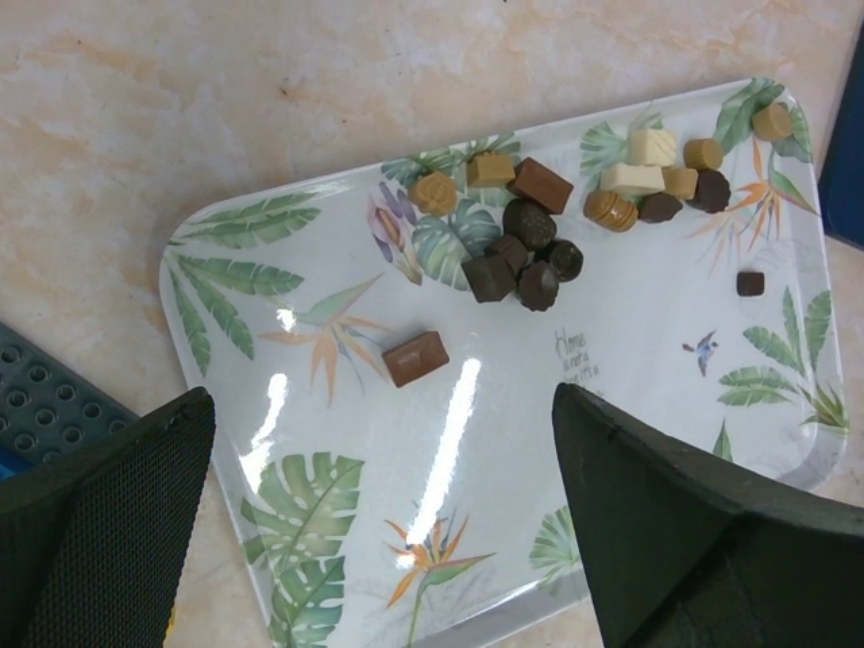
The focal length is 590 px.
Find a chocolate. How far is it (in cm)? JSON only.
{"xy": [531, 242], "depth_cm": 35.2}
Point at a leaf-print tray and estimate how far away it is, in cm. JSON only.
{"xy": [637, 380], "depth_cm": 39.8}
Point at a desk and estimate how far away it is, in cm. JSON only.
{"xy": [72, 122], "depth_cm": 29.9}
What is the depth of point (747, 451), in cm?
43.4
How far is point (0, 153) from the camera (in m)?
0.29
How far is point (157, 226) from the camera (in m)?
0.31
